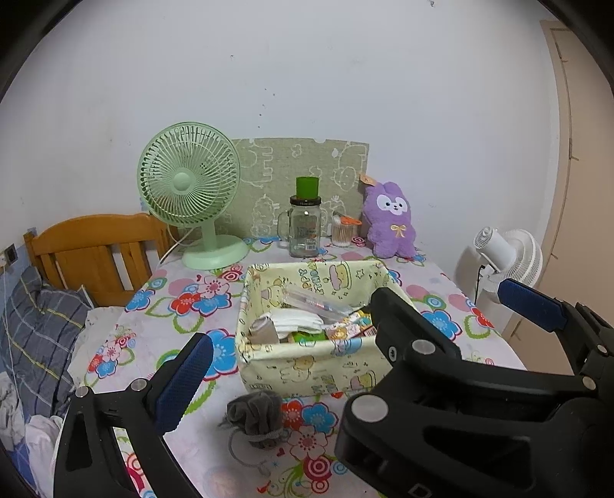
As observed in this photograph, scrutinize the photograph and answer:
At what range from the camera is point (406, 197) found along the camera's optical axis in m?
0.659

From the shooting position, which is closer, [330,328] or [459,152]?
[330,328]

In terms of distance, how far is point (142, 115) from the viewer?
44.0 cm

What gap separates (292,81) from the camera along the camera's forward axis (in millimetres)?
470

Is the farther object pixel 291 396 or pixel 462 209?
pixel 462 209

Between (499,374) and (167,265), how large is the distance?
0.613 meters

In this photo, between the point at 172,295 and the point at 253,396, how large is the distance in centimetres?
31.1

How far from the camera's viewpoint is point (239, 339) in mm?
199

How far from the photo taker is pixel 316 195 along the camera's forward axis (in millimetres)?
511

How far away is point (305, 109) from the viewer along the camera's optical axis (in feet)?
1.694

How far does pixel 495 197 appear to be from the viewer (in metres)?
0.681

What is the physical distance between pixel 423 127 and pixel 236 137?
1.764 ft

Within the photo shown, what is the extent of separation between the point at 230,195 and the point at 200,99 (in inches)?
13.33

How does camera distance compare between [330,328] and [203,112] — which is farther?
[203,112]

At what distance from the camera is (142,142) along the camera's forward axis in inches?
18.89

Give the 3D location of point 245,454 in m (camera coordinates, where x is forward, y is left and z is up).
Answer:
(0.177, 0.065, -0.190)

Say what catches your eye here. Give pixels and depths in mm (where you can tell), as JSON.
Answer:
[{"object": "flowered cloth", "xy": [184, 306], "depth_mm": 377}, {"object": "cotton-swab pot", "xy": [341, 230], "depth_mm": 602}, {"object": "grey drawstring pouch", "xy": [255, 416], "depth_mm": 181}, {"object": "green desk fan", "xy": [190, 191], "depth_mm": 375}, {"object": "bed", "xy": [42, 318]}, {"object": "purple plush rabbit", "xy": [389, 220], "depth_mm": 561}]

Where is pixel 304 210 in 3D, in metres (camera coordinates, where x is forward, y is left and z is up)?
(0.509, 0.012, 0.126)
